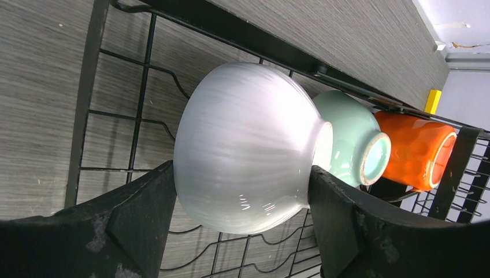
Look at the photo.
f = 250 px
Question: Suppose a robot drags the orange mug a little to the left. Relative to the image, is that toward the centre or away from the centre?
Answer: Toward the centre.

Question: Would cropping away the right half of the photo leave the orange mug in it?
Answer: No.

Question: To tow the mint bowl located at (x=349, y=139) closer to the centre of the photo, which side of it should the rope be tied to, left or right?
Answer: Left.

